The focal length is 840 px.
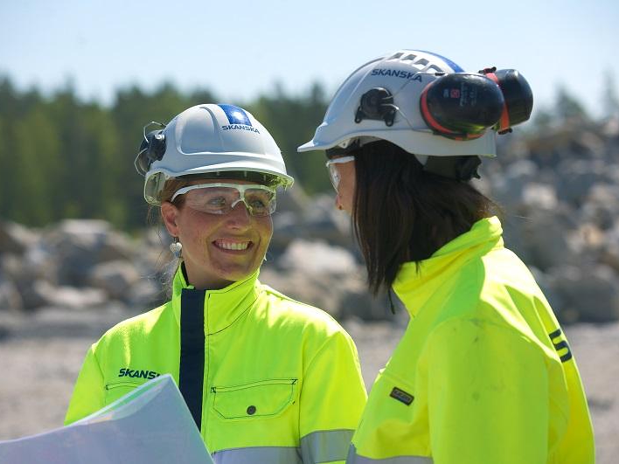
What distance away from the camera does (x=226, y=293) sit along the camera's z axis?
8.66ft

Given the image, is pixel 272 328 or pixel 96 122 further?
pixel 96 122

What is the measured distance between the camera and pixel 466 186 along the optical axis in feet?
6.80

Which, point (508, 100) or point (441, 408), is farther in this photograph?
point (508, 100)

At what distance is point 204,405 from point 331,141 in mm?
896

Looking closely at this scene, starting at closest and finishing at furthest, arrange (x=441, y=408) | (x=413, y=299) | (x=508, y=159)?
(x=441, y=408)
(x=413, y=299)
(x=508, y=159)

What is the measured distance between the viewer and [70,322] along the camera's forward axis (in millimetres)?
15077

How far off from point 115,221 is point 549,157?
876 inches

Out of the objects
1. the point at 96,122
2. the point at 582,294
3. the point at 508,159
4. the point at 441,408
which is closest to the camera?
the point at 441,408

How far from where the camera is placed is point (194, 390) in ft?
8.33

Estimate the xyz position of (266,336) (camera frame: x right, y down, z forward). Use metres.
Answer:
(-0.13, 0.32, 2.59)

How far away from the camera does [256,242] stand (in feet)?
9.18

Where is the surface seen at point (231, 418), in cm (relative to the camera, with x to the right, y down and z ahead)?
(-23, 55, 247)

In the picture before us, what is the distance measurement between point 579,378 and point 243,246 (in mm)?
1227

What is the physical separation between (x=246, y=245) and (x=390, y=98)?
843mm

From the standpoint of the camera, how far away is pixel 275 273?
15.7 metres

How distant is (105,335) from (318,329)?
748mm

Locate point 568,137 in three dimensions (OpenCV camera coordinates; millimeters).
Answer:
(11161, -4066, 36231)

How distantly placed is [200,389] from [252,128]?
0.89 meters

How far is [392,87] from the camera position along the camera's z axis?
2194 mm

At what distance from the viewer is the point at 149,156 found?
2.90 metres

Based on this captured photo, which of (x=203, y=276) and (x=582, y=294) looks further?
(x=582, y=294)

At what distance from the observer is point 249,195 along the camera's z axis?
2.81 meters
